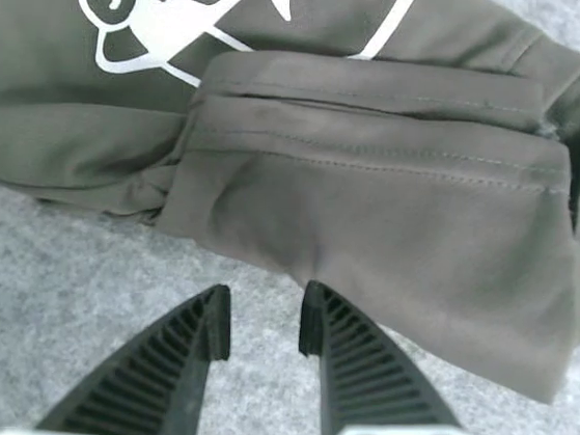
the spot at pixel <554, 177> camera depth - 14 centimeters
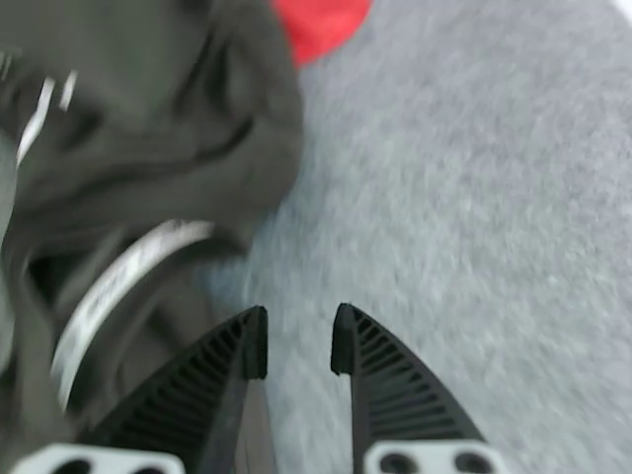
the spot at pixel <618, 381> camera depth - 25 centimeters
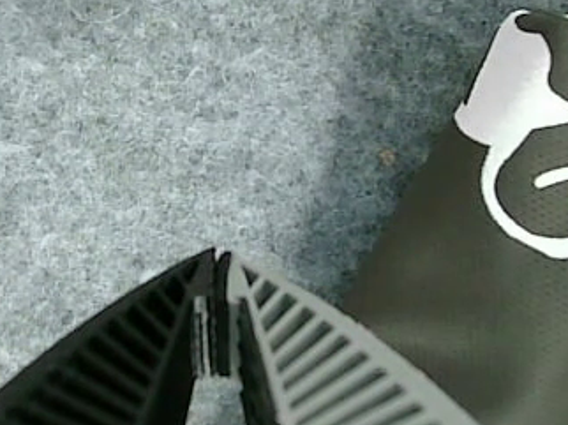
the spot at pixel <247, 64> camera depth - 17 centimeters
